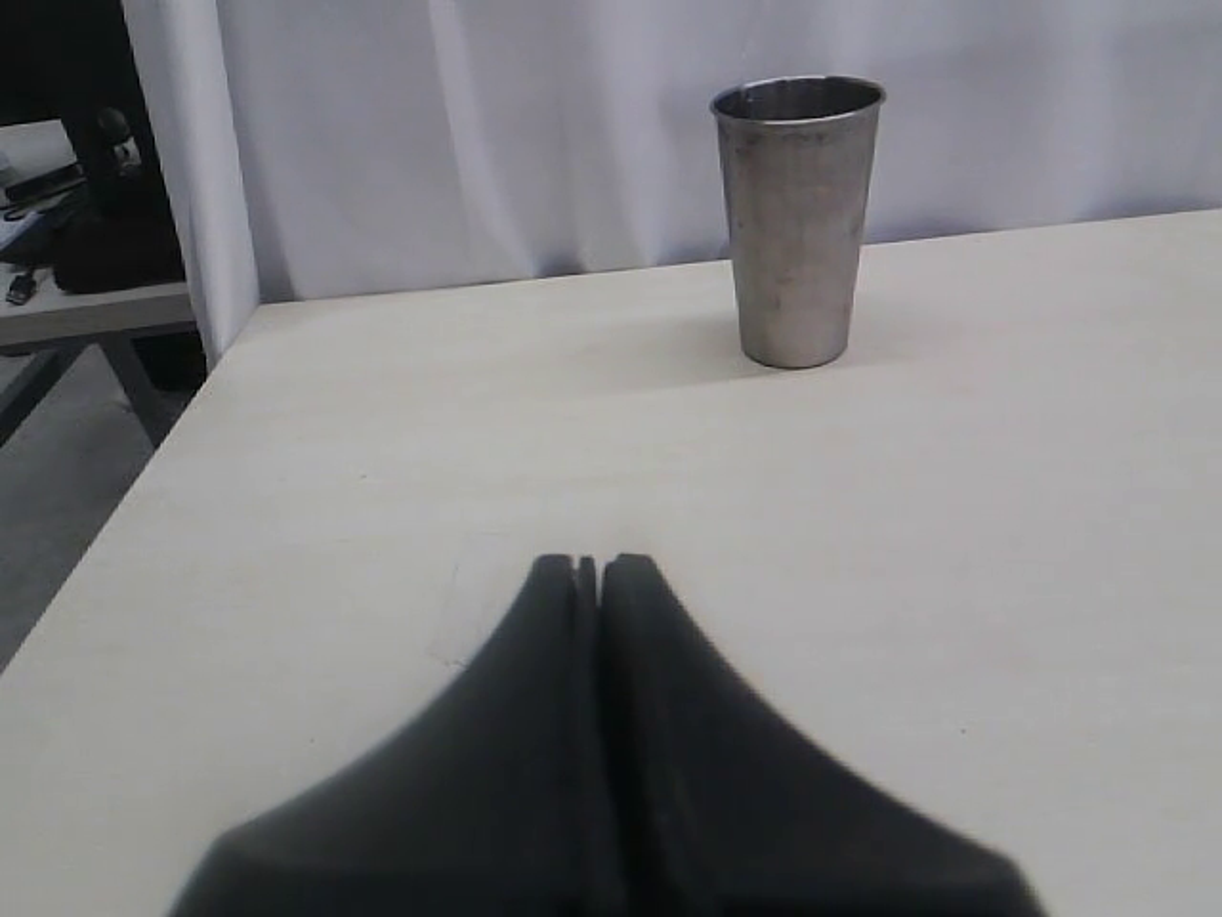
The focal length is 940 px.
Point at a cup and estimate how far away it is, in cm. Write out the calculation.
Pixel: (795, 222)
Endpoints: (798, 77), (798, 367)
Size in the image = 367 − 77 = 290 px
True size ≈ 15.9 cm
Distance = focal length × true size ÷ size in the image = 940 × 15.9 ÷ 290 = 51.5 cm
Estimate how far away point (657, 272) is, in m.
0.681
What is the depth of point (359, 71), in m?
0.619
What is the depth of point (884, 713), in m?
0.331
